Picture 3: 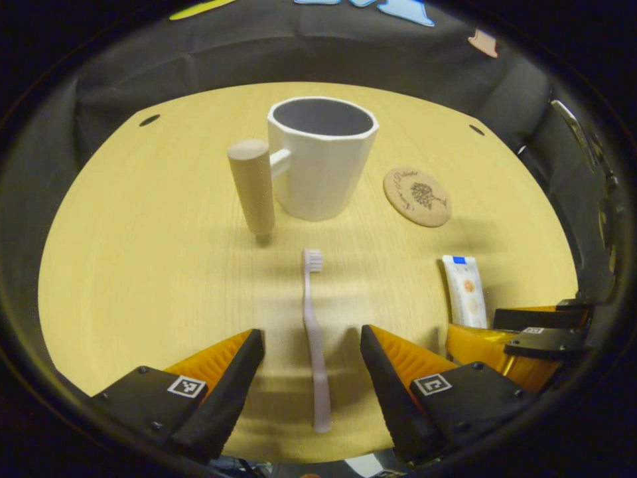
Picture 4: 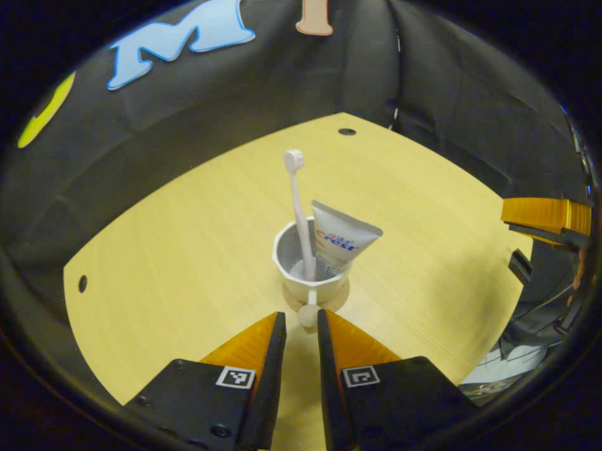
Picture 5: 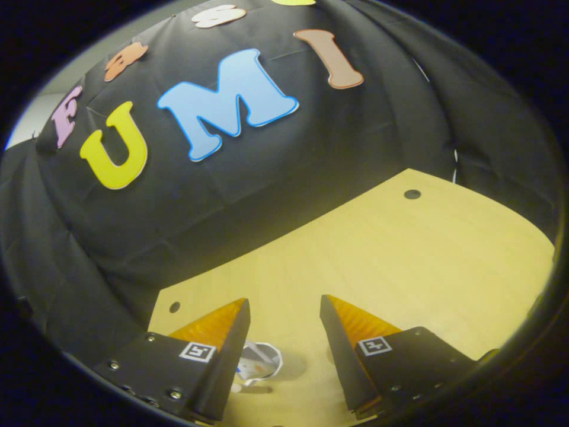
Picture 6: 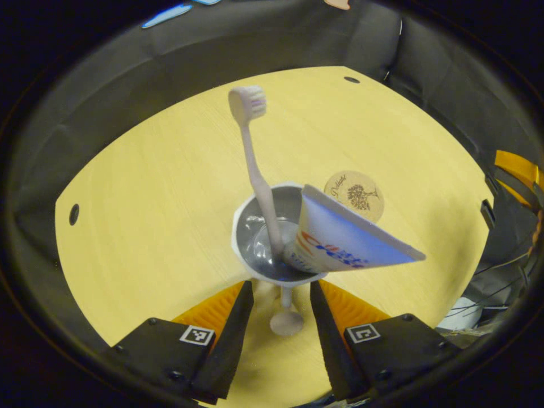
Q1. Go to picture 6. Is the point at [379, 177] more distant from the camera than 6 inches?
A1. Yes

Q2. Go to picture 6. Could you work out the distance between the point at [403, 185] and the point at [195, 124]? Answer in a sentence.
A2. Measured in 3D, the distance from the point at [403, 185] to the point at [195, 124] is 17.4 inches.

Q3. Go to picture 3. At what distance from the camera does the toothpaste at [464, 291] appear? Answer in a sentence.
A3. The distance between the lens and the toothpaste at [464, 291] is 6.6 inches.

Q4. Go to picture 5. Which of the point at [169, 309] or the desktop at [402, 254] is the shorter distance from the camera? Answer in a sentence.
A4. Weighing the point at [169, 309] against the desktop at [402, 254] for camera distance, the nearer is the desktop at [402, 254].

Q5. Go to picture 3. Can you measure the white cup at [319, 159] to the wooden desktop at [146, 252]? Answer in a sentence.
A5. Measured in 3D, the distance from the white cup at [319, 159] to the wooden desktop at [146, 252] is 8.3 inches.

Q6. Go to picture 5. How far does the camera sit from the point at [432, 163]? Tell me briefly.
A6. The depth of the point at [432, 163] is 22.2 inches.

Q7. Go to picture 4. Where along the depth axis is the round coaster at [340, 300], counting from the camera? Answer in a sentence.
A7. The range from the camera to the round coaster at [340, 300] is 11.7 inches.

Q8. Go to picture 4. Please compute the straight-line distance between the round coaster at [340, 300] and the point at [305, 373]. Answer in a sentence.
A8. Taking depth into account, the round coaster at [340, 300] and the point at [305, 373] are 5.7 inches apart.

